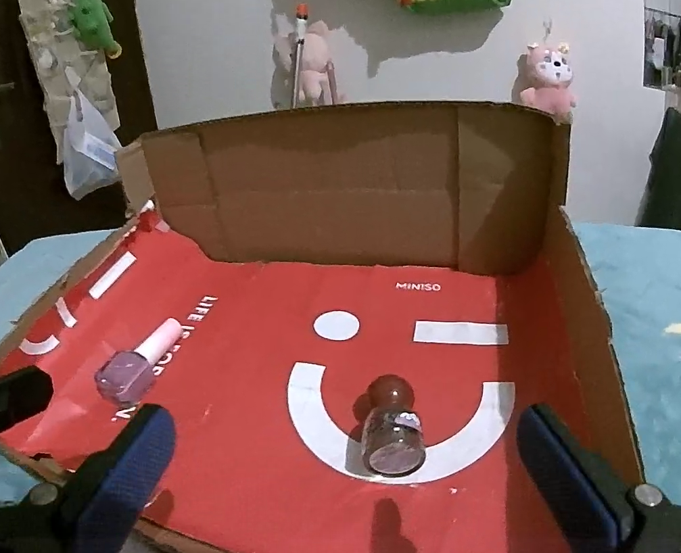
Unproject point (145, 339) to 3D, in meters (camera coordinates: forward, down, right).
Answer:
(0.301, 0.049, -0.155)

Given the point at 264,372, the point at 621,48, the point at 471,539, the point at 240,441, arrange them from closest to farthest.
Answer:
1. the point at 471,539
2. the point at 240,441
3. the point at 264,372
4. the point at 621,48

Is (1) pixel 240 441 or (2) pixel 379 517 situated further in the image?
(1) pixel 240 441

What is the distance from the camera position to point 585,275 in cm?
18.5

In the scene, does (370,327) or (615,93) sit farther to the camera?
(615,93)

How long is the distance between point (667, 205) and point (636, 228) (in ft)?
3.08

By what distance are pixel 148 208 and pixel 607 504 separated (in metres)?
0.38

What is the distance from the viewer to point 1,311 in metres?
0.38

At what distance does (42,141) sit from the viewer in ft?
3.12

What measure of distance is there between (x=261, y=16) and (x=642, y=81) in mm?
1246

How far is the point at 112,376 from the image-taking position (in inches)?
9.52

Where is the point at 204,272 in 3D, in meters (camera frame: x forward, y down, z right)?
(0.377, -0.005, -0.128)

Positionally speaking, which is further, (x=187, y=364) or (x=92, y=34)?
(x=92, y=34)

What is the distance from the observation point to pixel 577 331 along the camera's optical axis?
19.5 cm

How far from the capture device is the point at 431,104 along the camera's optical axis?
0.27 meters

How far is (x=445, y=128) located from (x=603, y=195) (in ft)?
4.05

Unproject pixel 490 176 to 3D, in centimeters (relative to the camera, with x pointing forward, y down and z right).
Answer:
(28.1, -7.3, 10.9)

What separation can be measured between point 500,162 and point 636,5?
1202mm

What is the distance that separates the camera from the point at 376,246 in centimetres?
34.1

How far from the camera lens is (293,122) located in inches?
11.83

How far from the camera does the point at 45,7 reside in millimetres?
792

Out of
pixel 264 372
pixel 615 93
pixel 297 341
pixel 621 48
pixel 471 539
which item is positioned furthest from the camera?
pixel 615 93

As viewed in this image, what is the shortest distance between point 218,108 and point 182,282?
1238 mm
